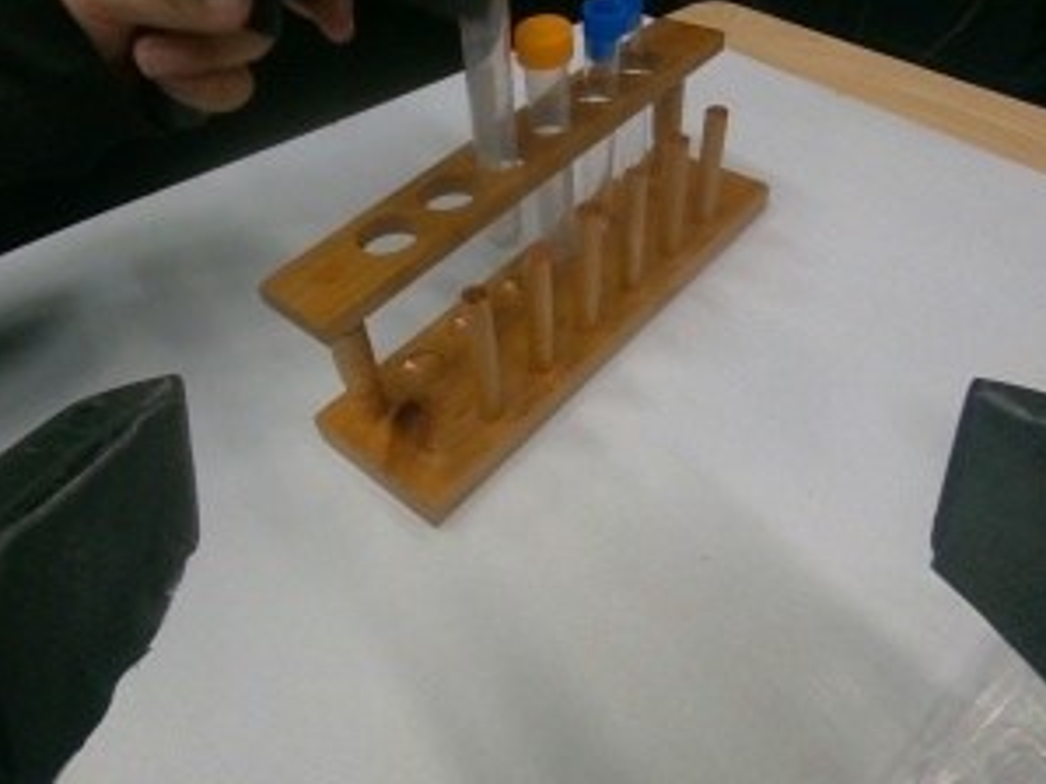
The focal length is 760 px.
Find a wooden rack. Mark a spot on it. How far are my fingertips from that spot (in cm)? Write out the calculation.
Where the fingertips would meet: at (545, 407), depth ≈ 11.2 cm
Wooden rack: at (439, 411), depth ≈ 29.6 cm
Forward = object depth − fingertip depth = 29.6 − 11.2 = 18.4 cm
Right of the fingertips ≈ -2.7 cm
Down from the fingertips ≈ 1.2 cm
Distance = √(forward² + right² + down²) = √(18.4² + (-2.7)² + 1.2²) = 18.6 cm
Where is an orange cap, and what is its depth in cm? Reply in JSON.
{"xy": [543, 33], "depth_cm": 26.8}
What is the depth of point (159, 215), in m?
0.450
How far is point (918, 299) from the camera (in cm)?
33.0
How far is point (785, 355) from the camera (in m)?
0.315
